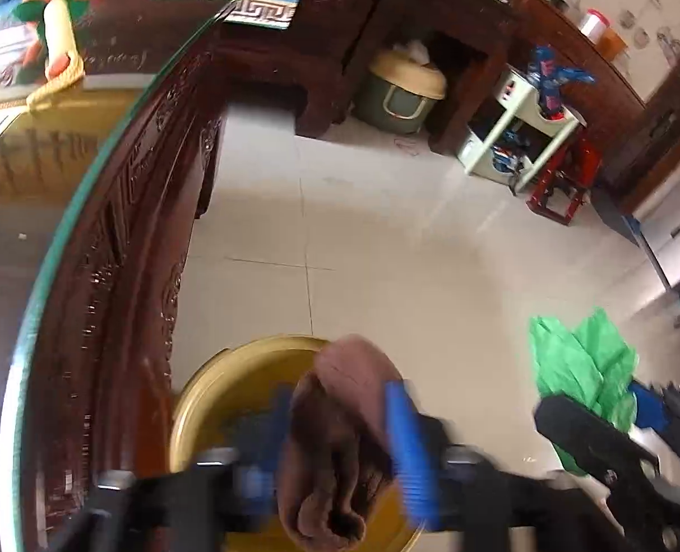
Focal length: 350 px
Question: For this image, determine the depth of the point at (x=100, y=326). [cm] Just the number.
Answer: 19.4

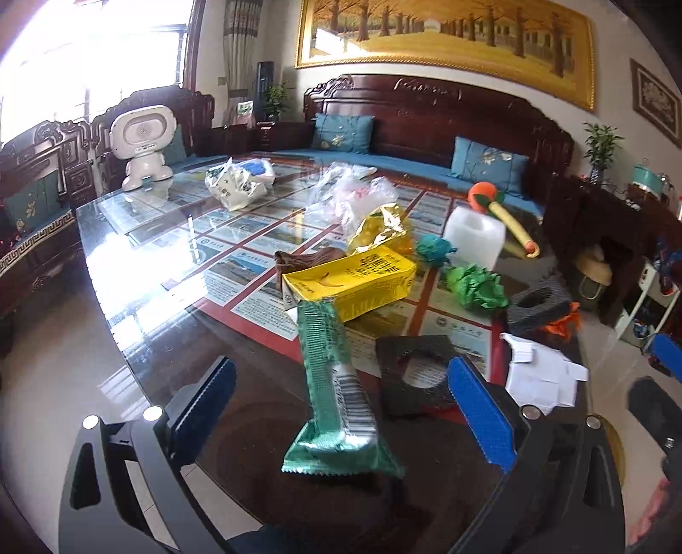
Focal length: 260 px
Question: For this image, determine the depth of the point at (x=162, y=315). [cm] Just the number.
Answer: 21.7

